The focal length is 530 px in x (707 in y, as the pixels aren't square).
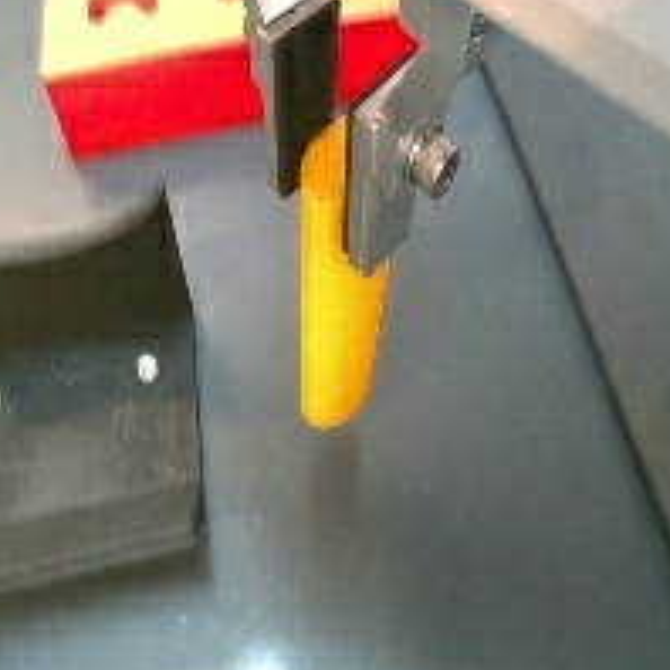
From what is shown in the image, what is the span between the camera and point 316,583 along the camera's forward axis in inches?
9.14

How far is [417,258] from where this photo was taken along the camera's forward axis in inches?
12.00

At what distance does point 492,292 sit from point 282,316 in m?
0.117

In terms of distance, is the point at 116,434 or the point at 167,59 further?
the point at 167,59

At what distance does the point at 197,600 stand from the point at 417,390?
128mm

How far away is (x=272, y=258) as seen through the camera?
300 mm

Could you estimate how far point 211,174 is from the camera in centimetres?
32.4

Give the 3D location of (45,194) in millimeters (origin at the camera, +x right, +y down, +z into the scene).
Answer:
(-177, -65, 312)

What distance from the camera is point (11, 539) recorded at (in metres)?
0.212

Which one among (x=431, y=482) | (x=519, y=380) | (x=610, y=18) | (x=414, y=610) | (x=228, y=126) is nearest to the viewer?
(x=610, y=18)

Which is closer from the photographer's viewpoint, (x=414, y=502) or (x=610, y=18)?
(x=610, y=18)

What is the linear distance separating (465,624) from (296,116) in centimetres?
17.3

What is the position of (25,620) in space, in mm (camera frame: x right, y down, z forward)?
(-131, 91, 220)

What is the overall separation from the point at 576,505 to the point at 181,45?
276 millimetres

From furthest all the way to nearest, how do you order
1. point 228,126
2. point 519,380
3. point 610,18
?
point 228,126
point 519,380
point 610,18

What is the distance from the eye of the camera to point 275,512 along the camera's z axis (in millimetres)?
243

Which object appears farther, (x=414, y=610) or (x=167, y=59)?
(x=167, y=59)

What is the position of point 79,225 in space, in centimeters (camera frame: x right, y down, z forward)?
(-15.1, -4.9, 30.4)

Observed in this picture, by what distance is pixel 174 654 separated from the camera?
0.218 m

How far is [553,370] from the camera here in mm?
280

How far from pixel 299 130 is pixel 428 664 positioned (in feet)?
0.554

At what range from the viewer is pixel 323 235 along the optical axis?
0.163 metres
